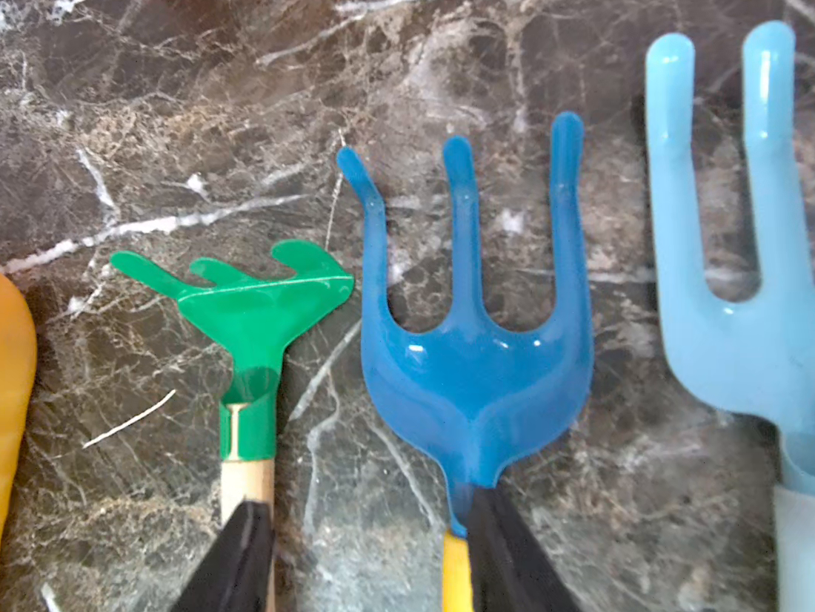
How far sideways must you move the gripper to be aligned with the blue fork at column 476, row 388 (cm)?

3.2 centimetres to the right

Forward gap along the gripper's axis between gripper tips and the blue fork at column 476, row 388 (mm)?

57 millimetres

